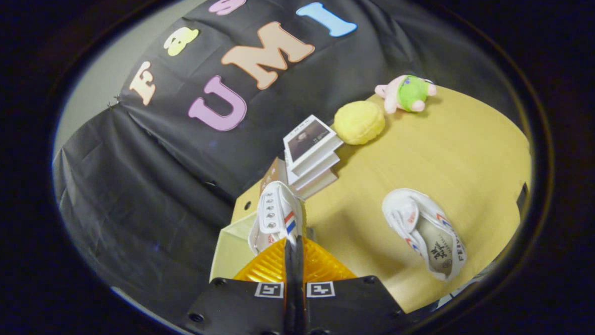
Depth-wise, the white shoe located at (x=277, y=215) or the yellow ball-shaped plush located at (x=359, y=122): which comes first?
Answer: the white shoe
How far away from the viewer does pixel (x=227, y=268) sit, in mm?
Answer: 305 mm
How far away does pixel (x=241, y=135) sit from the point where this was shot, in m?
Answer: 0.888 m
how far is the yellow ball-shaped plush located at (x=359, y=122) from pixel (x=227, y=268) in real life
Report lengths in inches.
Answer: 22.6 in
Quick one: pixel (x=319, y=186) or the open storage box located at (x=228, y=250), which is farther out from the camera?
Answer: pixel (x=319, y=186)
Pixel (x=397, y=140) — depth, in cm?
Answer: 40.3 cm
